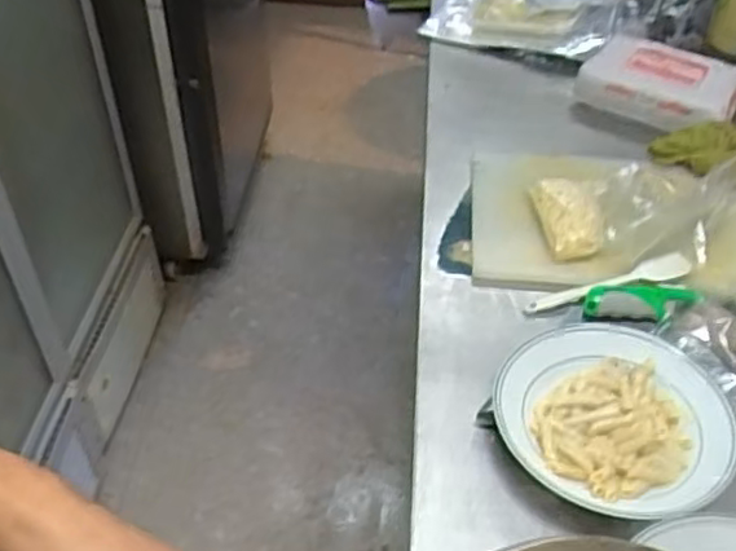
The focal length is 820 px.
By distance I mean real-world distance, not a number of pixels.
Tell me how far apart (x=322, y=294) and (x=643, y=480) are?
1484 mm

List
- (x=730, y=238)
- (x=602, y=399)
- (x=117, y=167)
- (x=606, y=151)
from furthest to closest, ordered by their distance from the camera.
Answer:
(x=117, y=167)
(x=606, y=151)
(x=730, y=238)
(x=602, y=399)

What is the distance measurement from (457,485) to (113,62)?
54.27 inches

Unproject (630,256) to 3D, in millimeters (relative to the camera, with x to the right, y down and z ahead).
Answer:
(309, -22, 961)

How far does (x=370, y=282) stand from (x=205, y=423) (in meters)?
0.593

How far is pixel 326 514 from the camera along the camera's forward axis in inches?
64.26

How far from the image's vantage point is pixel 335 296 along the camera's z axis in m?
2.163

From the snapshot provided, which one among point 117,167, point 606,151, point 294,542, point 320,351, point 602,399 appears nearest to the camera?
point 602,399

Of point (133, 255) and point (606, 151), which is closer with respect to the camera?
point (606, 151)

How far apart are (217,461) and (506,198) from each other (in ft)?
3.234

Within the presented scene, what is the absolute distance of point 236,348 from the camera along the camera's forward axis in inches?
79.54

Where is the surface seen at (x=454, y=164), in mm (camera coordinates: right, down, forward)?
(118, -151, 1121)

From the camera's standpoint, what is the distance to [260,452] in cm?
177.8

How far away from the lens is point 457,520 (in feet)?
2.396

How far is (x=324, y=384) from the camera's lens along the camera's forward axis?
1926 mm

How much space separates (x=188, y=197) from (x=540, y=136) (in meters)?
1.045

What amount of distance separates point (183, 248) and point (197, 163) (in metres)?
0.224

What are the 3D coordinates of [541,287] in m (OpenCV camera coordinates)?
(0.198, 0.014, 0.936)

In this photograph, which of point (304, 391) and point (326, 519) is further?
point (304, 391)

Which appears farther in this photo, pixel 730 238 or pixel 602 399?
pixel 730 238

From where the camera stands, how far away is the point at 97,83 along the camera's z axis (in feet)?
5.658

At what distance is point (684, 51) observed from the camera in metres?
1.279

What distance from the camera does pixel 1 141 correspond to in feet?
4.763
